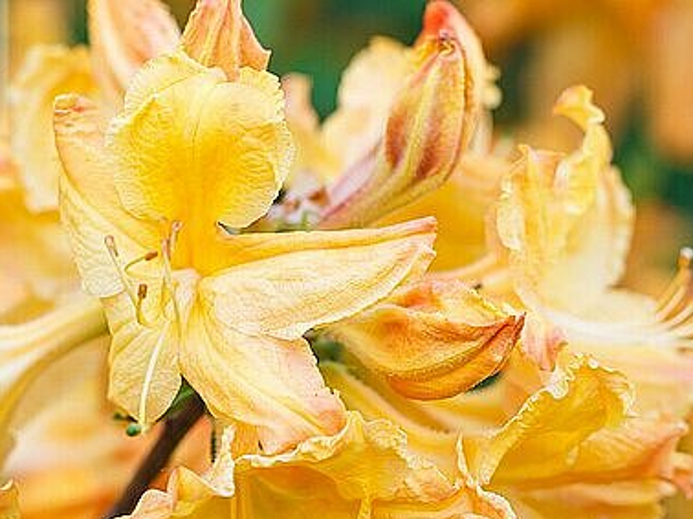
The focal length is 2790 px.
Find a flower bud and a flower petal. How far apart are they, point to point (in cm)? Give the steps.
Flower bud: pixel (431, 338), depth ≈ 33.0 cm
Flower petal: pixel (316, 283), depth ≈ 33.3 cm
Difference in the image plane ≈ 1.5 cm
Depth difference = 33.3 - 33.0 = 0.3 cm
Distance = sqrt(difference in the image plane^2 + depth difference^2) = sqrt(1.5^2 + 0.3^2) = 1.5 cm
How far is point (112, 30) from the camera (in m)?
0.367
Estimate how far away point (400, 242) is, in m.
0.331
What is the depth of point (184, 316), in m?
0.338
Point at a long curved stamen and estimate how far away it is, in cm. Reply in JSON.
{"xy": [671, 314], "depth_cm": 40.4}
